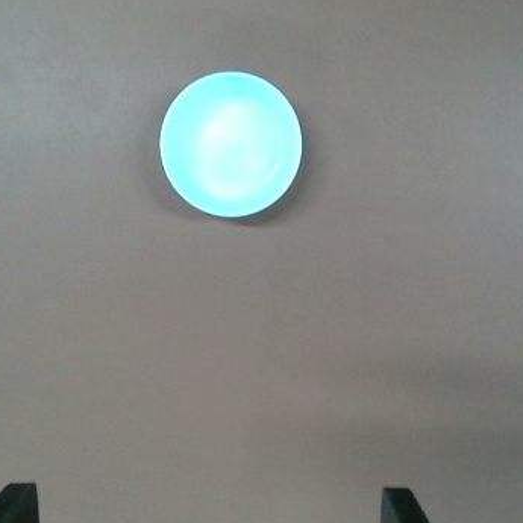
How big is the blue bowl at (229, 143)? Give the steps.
Actual size: about 12.5 cm
Edges: (231, 72), (231, 217)
Size in the image = 217 - 72 = 145 px
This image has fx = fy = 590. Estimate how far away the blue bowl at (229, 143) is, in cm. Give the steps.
Depth = focal length * actual size / size in the image = 590 * 12.5 / 145 = 50.9 cm
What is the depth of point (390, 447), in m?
0.574
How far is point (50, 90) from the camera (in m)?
0.532
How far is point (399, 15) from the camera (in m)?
0.521
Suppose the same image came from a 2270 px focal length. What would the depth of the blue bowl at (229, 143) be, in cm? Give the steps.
Depth = focal length * actual size / size in the image = 2270 * 12.5 / 145 = 195.7 cm
